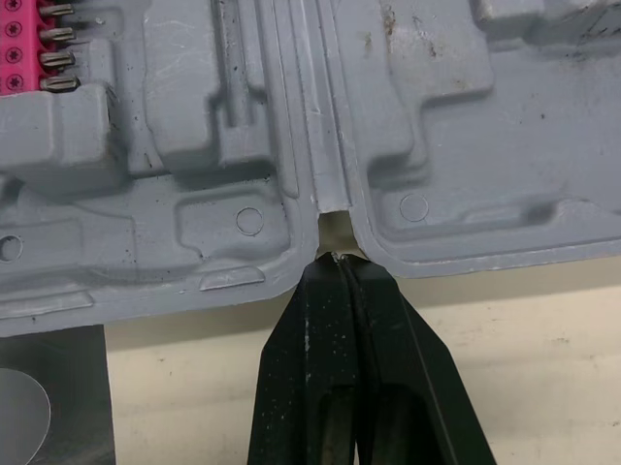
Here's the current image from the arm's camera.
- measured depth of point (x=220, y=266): 0.099 m
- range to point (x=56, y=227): 0.105 m
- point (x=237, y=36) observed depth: 0.104 m
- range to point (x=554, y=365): 0.109 m
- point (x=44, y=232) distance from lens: 0.105 m
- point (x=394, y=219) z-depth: 0.106 m
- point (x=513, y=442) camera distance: 0.107 m
